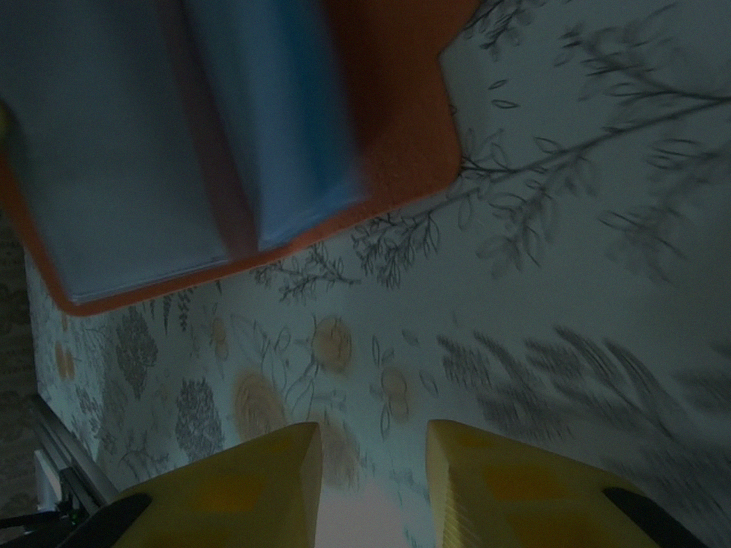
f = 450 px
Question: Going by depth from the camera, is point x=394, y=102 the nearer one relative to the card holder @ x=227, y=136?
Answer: Yes

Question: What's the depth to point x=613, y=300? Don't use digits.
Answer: Eighty millimetres

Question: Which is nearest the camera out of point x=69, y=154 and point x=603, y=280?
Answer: Point x=603, y=280

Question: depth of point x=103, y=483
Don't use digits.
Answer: Three hundred fifty-one millimetres

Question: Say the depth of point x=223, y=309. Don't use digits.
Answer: One hundred eighty-four millimetres

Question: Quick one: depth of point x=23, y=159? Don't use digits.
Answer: One hundred twenty-seven millimetres

